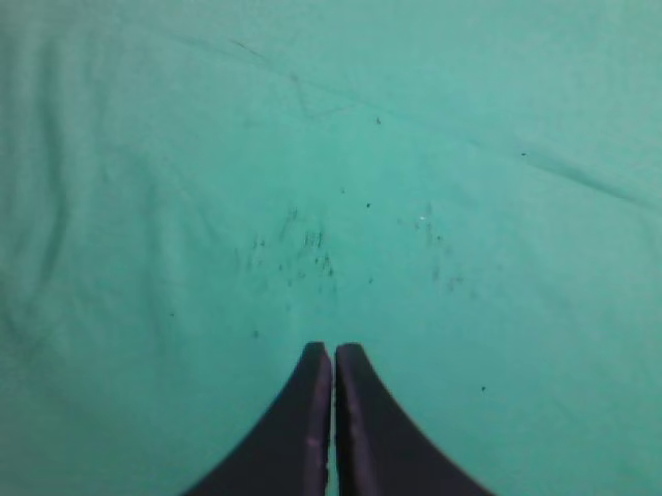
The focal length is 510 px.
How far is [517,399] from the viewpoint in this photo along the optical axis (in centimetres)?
25.5

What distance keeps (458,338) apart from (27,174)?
0.877ft

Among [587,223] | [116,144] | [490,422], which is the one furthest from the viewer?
[116,144]

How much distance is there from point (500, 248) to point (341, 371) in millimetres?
199

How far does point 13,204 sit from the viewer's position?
0.987ft

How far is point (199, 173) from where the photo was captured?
0.300 m

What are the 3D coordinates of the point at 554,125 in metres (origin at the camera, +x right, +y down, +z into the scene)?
(0.128, -0.061, 0.296)

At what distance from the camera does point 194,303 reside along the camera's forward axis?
27.7cm

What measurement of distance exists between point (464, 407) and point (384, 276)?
77 mm

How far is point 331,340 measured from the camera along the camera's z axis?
26.8 cm

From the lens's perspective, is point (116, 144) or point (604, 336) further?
point (116, 144)

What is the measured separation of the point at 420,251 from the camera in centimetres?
27.9

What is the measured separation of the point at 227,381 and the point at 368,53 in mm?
211

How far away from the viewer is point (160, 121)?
12.26 inches

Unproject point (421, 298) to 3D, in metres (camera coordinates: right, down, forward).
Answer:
(0.047, 0.036, 0.272)

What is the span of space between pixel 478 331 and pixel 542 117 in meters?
0.131

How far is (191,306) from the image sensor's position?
27.6 cm

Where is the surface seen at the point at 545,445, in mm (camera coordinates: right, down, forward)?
(103, 105, 249)

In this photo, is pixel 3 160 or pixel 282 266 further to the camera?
pixel 3 160

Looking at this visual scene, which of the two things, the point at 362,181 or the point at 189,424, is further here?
the point at 362,181

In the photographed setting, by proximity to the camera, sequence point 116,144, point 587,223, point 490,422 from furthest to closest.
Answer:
point 116,144, point 587,223, point 490,422

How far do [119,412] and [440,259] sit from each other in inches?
7.31

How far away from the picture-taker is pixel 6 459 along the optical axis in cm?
25.9
